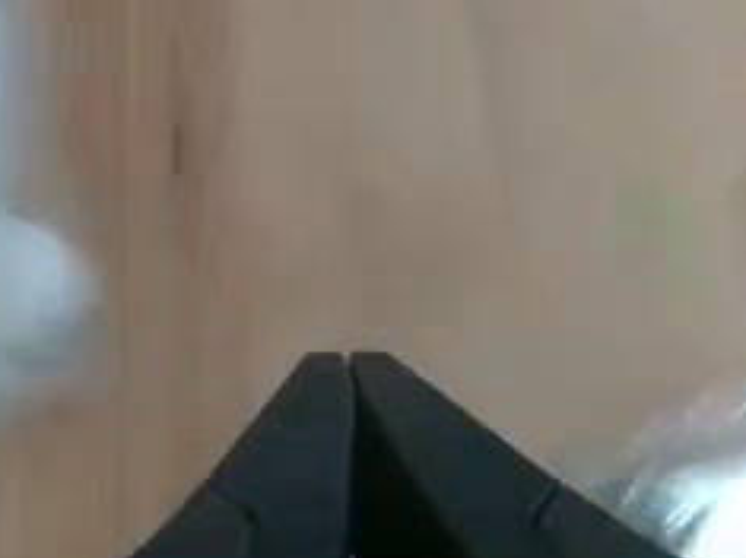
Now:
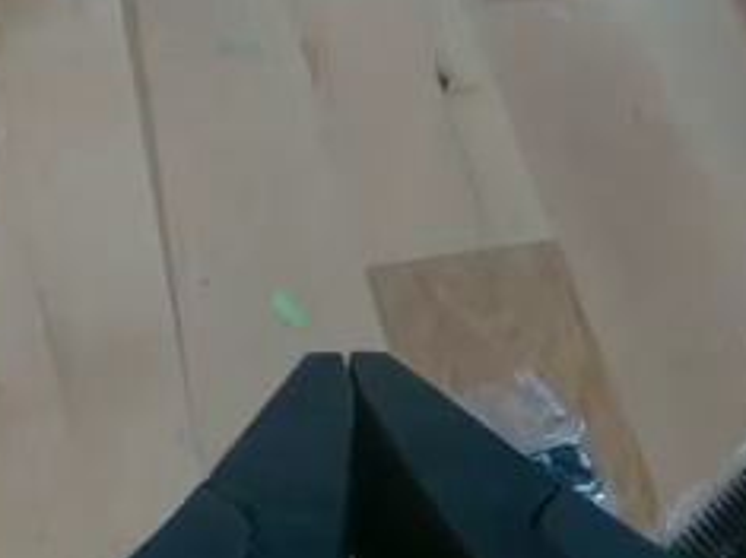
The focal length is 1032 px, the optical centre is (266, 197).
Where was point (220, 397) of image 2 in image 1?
[558, 317]
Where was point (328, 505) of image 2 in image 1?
on the gripper
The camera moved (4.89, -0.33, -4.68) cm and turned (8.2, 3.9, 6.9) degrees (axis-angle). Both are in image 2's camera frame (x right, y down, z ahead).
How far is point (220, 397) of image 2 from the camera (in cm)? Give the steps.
Match in image 1: (558, 317)
Lens distortion: small
Without the rotation = (558, 317) rotated by (-8.2, -3.9, -6.9) degrees = (511, 434)
Parallax in x = 511 - 220 = 291 px
Pixels from centre = 511 - 266 = 245 px
Depth = (focal length · move right - pixels from centre · move ahead) / parallax = (1032 · 4.89 - 245 · (-4.68)) / 291 = (5046.48 - (-1146.6)) / 291 = 6193.08 / 291 = 21.3 cm
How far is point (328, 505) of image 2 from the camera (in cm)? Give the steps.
Match in image 1: it moves with the camera, so can't triangulate
Estimated depth ≈ 7.0 cm
